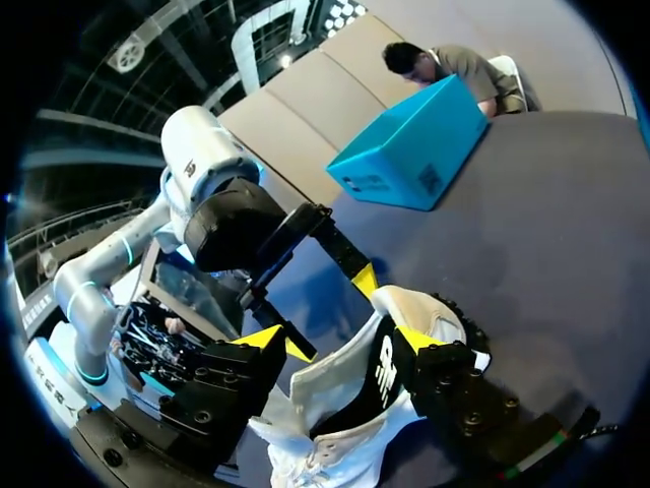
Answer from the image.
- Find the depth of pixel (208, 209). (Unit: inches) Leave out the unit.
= 5.0
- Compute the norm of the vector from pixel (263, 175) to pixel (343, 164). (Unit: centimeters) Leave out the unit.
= 147.2
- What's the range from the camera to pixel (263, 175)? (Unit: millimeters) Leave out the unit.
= 1698
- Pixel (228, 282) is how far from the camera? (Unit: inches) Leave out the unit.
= 83.3
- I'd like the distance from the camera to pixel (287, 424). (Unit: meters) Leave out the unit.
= 0.136
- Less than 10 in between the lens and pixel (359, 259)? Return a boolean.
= True
